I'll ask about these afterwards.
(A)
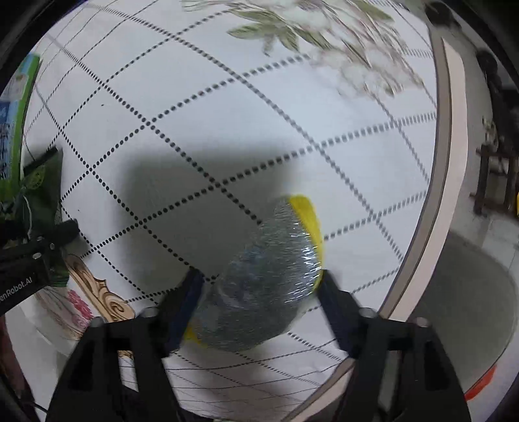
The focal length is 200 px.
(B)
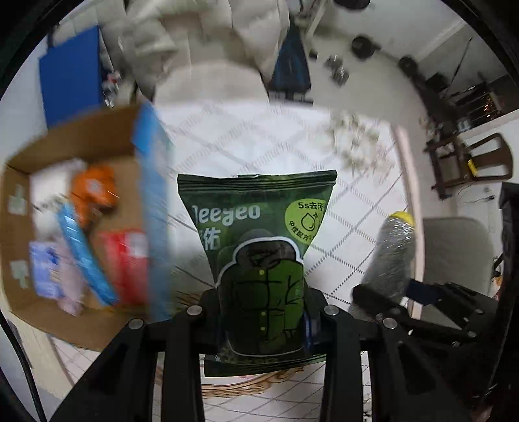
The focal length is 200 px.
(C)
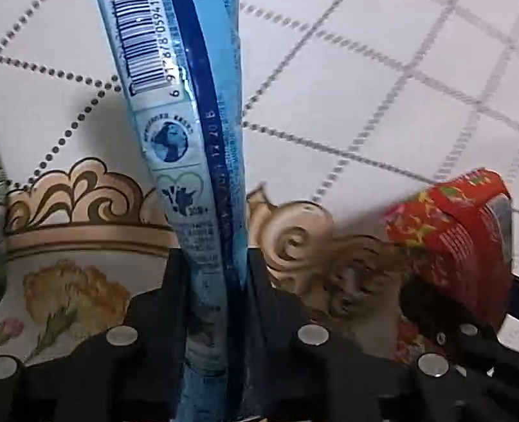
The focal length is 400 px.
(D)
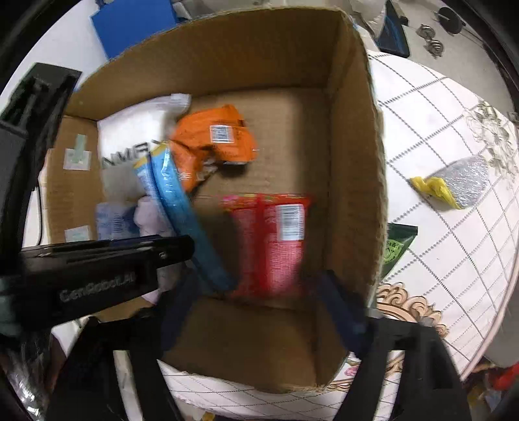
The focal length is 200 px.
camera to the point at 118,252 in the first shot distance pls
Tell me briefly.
137 mm.

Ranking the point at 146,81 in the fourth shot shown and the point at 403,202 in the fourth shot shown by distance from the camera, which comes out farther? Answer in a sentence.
The point at 403,202 in the fourth shot shown, it's more distant.

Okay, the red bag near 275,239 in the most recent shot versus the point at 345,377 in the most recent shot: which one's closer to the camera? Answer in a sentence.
The red bag near 275,239 in the most recent shot is in front.

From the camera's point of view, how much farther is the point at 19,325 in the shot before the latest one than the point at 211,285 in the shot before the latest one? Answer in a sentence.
The gap is 42 mm.

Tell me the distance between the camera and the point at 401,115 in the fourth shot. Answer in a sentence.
The camera is 152 mm from the point at 401,115 in the fourth shot.

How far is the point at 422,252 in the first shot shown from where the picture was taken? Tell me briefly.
140 mm or so.

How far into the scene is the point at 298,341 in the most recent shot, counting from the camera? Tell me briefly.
Depth: 150 mm.

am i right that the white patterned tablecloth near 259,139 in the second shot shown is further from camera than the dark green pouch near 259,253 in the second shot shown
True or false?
True.

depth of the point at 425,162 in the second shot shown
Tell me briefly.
Maybe 1308 mm.

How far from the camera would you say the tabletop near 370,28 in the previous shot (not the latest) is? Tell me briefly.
About 165 mm from the camera.

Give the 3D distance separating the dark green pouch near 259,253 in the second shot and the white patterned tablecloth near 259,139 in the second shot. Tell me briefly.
Around 239 mm.

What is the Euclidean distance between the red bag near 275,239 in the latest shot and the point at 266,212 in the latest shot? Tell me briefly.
Looks like 24 mm.

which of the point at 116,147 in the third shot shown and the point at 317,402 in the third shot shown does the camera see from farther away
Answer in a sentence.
I'd go with the point at 116,147 in the third shot shown.

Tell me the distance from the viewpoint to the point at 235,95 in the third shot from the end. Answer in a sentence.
The depth is 591 mm.

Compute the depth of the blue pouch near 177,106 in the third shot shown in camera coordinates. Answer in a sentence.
I'd estimate 82 mm.

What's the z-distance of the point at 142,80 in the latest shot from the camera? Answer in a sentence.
Its depth is about 136 mm.

